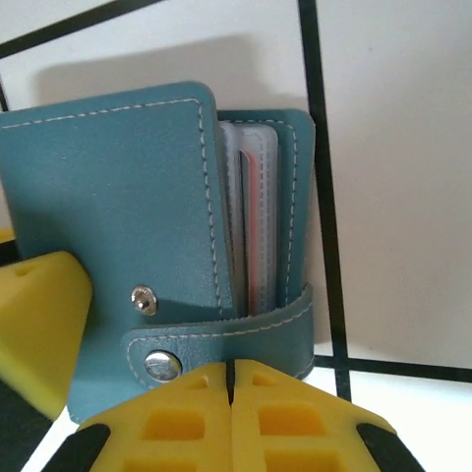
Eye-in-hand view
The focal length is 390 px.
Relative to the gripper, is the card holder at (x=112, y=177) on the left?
Yes.
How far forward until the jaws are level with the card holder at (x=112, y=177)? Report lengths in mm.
23 mm.
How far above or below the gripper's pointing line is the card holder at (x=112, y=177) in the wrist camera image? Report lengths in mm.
Up 44 mm.
